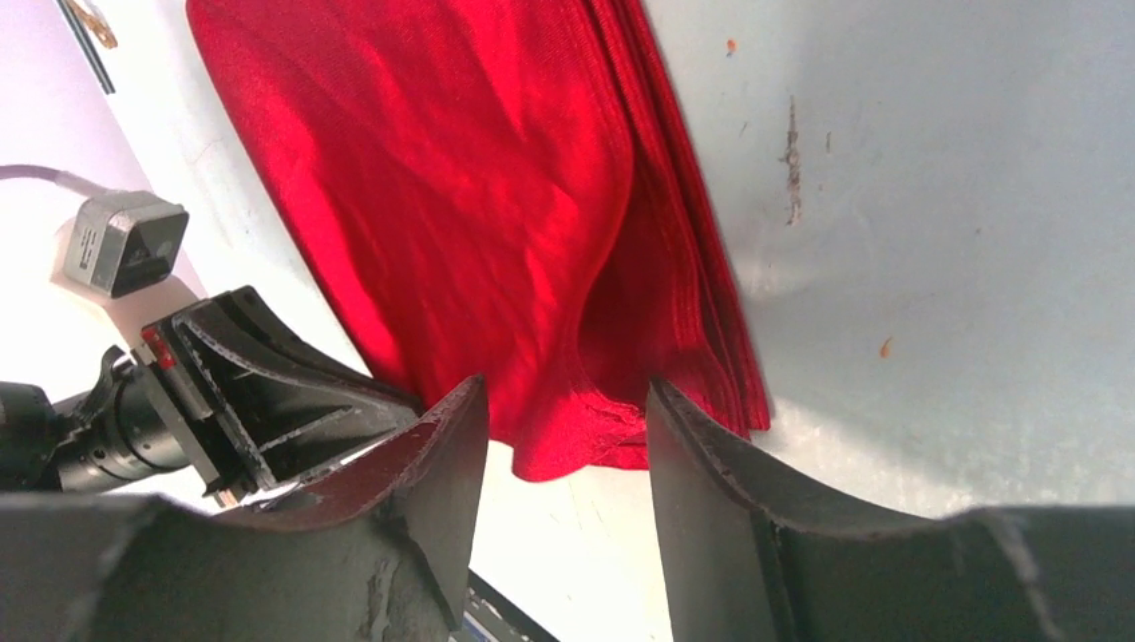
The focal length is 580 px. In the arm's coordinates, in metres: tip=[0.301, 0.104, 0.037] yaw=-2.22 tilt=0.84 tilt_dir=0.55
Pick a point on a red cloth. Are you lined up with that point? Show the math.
Red cloth: pixel (462, 133)
Going straight down, the gripper lands at: (627, 346)
Error right in the picture: about -0.069 m
Error up in the picture: about 0.044 m
Picture right, in the arm's axes = (cos(yaw), sin(yaw)) = (cos(-2.22), sin(-2.22)) = (-0.605, -0.797)
Picture up, in the arm's axes = (-sin(yaw), cos(yaw)) = (0.797, -0.605)
Move = error right * picture right + error up * picture up = -0.069 * (-0.605, -0.797) + 0.044 * (0.797, -0.605) = (0.077, 0.028) m
Goal = tip + move = (0.301, 0.104) + (0.077, 0.028) = (0.378, 0.132) m
Distance to move = sqrt(0.077^2 + 0.028^2) = 0.082 m
Lined up (within 0.02 m)? 0.082 >= 0.02, so no
